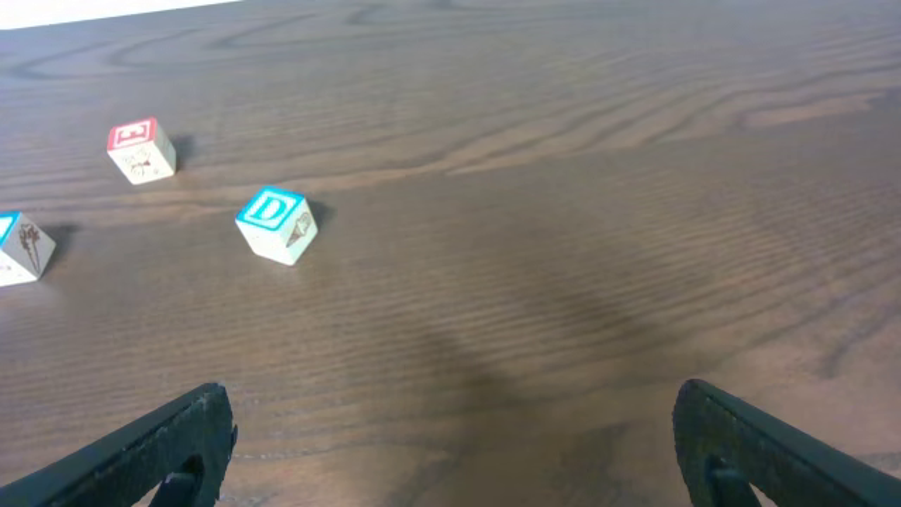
Counting objects from the left edge of the photo, would the cube at (x=26, y=245) be counted before the block at (x=276, y=224)?
yes
To shift a zoomed-in viewing window from the cube at (x=26, y=245) over to the block at (x=276, y=224), would the window move left or right?
right
